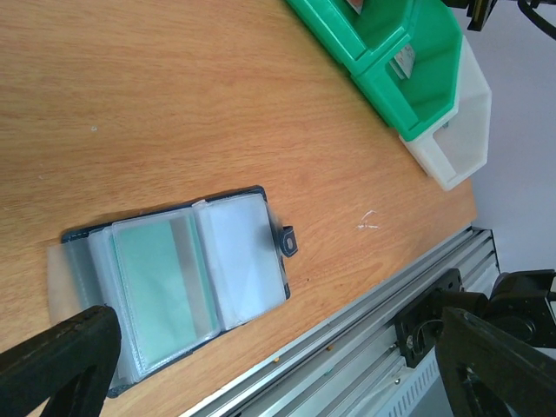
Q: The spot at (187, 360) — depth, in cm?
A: 24.0 centimetres.
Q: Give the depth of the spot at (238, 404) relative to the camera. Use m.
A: 0.273 metres.
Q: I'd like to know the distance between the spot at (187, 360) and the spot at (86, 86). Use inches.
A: 7.7 inches.
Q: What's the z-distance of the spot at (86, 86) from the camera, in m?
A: 0.215 metres.
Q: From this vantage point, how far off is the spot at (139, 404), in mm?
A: 216 millimetres.
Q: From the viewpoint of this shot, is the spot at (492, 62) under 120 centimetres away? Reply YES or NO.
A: YES.
